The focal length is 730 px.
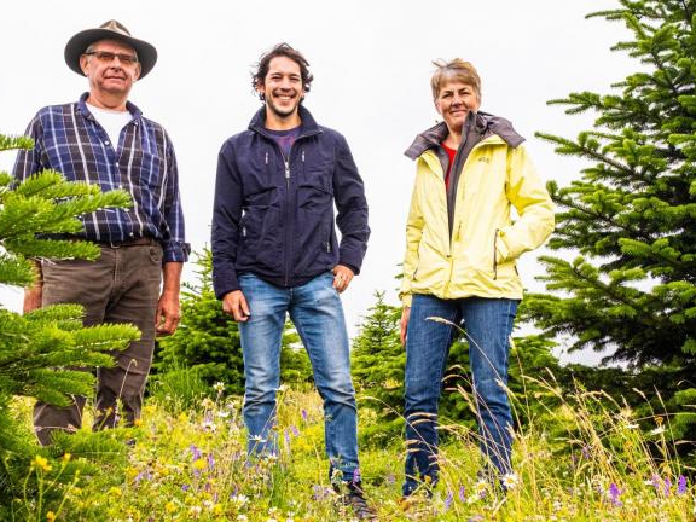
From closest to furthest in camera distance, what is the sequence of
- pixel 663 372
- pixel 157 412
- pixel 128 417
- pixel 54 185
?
pixel 54 185 → pixel 128 417 → pixel 663 372 → pixel 157 412

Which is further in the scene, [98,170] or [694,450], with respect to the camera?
[694,450]

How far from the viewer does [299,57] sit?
453 centimetres

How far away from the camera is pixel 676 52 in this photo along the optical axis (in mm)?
5863

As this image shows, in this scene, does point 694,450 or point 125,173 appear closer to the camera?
point 125,173

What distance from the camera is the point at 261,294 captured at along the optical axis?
14.1 feet

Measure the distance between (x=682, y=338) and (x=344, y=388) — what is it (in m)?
2.94

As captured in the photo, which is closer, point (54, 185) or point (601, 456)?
point (54, 185)

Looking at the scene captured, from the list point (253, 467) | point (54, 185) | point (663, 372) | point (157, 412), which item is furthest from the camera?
point (157, 412)

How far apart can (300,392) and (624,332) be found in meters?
5.46

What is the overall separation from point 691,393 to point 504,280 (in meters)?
1.82

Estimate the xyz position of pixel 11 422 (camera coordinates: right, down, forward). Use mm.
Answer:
(-1080, 518, 2373)

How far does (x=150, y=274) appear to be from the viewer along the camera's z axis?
175 inches

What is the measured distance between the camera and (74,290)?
4.15 m

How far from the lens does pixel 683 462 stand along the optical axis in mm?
5122

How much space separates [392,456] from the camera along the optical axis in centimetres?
697

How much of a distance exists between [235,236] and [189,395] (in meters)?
5.16

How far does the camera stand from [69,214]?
2219mm

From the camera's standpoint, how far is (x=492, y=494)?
2970 millimetres

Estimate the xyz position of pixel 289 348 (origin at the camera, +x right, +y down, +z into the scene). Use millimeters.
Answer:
(-801, 1201, 10001)

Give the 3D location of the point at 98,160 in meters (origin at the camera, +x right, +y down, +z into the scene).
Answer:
(-1.48, -0.60, 4.37)

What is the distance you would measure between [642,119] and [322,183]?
128 inches

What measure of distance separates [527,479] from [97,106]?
12.1 feet
